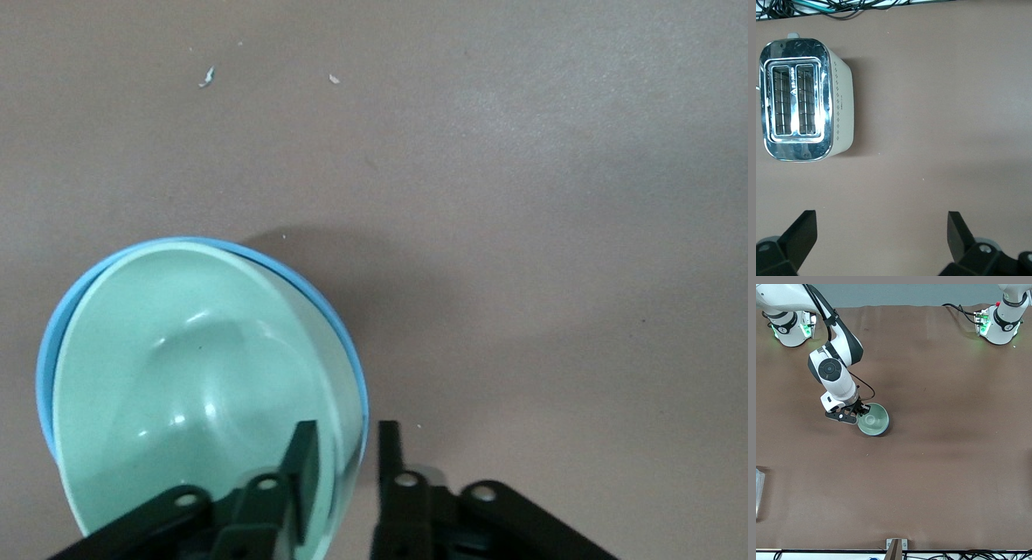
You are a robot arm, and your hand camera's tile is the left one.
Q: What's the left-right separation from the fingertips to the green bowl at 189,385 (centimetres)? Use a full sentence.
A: The horizontal offset in the image from the tool tip to the green bowl at 189,385 is 7.4 centimetres to the left.
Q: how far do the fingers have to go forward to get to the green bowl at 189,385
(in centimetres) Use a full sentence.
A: Along the gripper's pointing direction, the green bowl at 189,385 lies ahead of the fingertips by 4.2 centimetres.
